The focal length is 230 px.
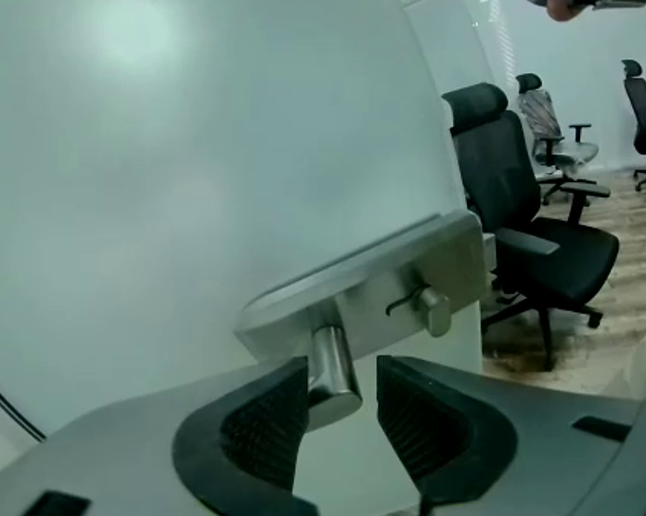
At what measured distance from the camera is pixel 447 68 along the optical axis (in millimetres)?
1731

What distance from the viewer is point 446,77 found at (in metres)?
1.782

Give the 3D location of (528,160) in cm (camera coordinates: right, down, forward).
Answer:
(95.9, -45.7, 79.2)

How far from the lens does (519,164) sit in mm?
795

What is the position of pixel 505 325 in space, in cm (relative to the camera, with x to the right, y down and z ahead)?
(94.6, 36.5, 97.9)

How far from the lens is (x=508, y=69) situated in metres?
1.397

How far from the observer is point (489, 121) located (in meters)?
0.777

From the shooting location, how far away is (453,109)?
74.7 cm

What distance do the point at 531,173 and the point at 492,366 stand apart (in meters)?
0.934

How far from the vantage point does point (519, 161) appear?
0.793 metres

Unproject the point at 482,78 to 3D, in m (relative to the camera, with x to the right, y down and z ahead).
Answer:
(1.552, -1.775, 1.603)

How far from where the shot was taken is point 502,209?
2.686ft

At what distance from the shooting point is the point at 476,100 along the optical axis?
742mm

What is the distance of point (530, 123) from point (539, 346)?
1.906 metres

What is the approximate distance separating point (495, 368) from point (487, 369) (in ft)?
0.120
